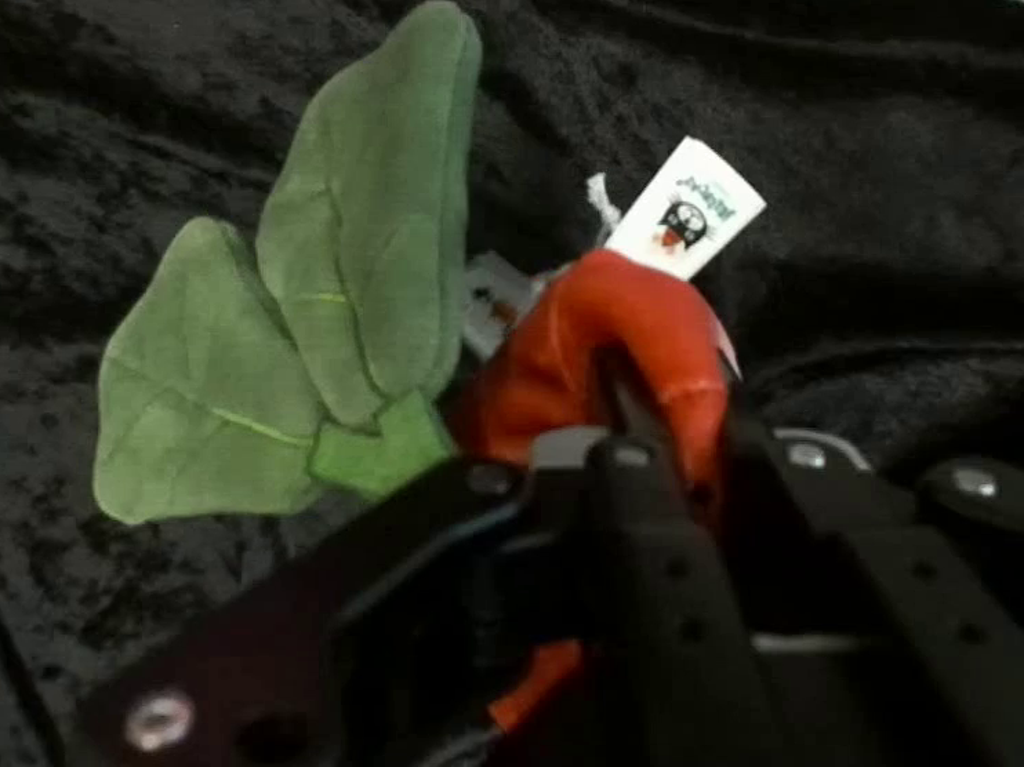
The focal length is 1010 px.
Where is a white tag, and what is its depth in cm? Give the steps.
Position in the image: (697, 206)
Endpoints: (646, 187), (719, 248)
Apparent size = sqrt((719 - 646)**2 + (248 - 187)**2) = 95 px
True size ~ 2.7 cm
Depth = focal length * true size / apparent size = 1010 * 2.7 / 95 = 28.7 cm
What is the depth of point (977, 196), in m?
0.273
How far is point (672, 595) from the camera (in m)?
0.094
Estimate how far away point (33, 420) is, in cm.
32.2
